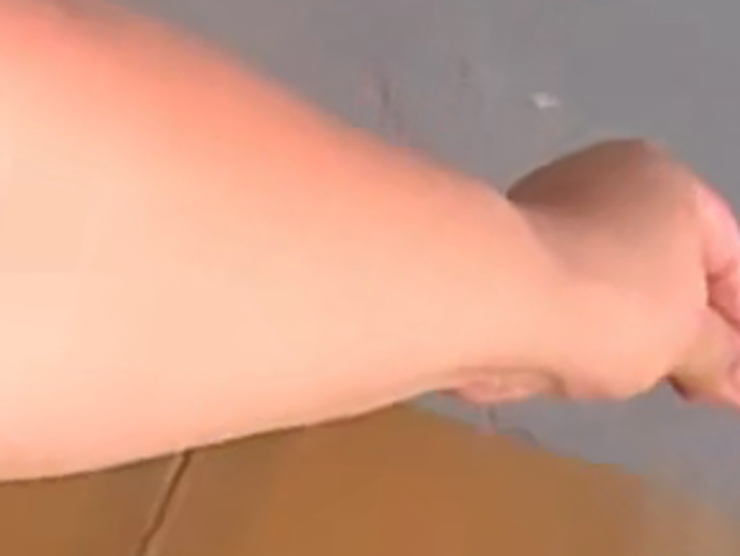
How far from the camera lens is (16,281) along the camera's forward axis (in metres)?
0.28

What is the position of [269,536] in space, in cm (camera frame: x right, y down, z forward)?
(-3.3, 8.5, 54.5)

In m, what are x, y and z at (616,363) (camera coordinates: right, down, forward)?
(0.068, 0.024, 0.463)

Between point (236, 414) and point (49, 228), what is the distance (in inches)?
3.84

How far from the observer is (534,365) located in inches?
17.69

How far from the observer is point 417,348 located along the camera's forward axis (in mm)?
407

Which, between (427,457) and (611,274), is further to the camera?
(427,457)

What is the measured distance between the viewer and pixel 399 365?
0.41 metres

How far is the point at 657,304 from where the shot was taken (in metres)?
0.46

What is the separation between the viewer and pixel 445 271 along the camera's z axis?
1.325 feet

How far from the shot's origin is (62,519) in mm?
507

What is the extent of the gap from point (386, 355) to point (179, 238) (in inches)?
3.85

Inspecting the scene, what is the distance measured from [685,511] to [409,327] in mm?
170

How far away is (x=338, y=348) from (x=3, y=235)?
0.12 metres

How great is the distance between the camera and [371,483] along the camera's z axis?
540 millimetres

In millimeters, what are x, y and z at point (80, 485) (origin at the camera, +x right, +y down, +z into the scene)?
(-89, 64, 504)

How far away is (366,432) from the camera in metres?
0.54

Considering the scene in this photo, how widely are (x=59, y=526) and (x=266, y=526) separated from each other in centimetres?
7.3

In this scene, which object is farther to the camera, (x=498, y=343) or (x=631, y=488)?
(x=631, y=488)

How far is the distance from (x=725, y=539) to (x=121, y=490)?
18.9 centimetres
